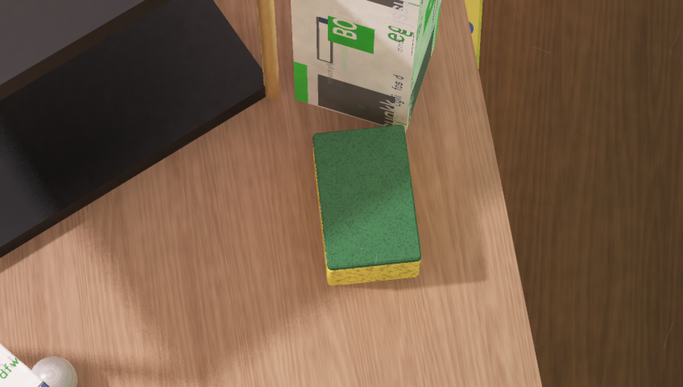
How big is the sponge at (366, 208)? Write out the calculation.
Actual span ≈ 9.3 cm
Edge pixels: (358, 129), (375, 280)
Apparent span = √((375 - 358)² + (280 - 129)²) = 152 px
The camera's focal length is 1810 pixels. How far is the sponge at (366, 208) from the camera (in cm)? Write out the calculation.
Distance = focal length · actual span / apparent span = 1810 · 9.3 / 152 = 110.7 cm
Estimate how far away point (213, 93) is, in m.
1.144
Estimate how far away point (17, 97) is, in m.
1.142
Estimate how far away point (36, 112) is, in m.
1.139
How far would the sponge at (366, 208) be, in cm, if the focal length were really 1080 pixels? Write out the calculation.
Distance = focal length · actual span / apparent span = 1080 · 9.3 / 152 = 66.1 cm
